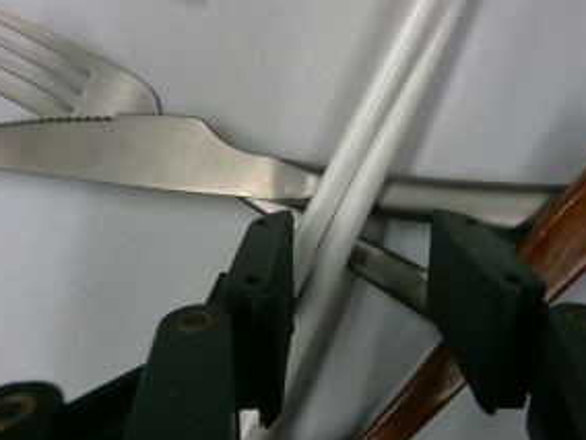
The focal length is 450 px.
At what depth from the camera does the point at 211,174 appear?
123mm

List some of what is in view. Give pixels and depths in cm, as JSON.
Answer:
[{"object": "white chopsticks", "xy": [374, 143], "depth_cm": 11.6}]

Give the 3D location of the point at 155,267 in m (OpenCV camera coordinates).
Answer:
(-0.041, 0.014, 0.137)

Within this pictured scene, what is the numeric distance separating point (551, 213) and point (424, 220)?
0.033 metres

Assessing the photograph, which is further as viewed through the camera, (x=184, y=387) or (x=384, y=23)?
(x=384, y=23)

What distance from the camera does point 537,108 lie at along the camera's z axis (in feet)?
0.363

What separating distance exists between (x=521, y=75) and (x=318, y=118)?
0.178ft

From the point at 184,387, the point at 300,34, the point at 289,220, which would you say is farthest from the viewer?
the point at 300,34

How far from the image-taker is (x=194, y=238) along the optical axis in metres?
0.134

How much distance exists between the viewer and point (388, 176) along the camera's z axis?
0.117m

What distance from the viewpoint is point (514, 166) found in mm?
113

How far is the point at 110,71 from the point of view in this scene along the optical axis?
13.6cm

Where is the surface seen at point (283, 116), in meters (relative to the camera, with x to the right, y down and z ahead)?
(-0.002, -0.029, 0.126)

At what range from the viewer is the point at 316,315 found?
0.120 metres

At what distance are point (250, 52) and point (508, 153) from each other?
0.249 feet

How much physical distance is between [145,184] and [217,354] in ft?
0.259

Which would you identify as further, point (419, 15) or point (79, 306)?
point (79, 306)

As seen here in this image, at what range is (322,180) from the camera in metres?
0.118
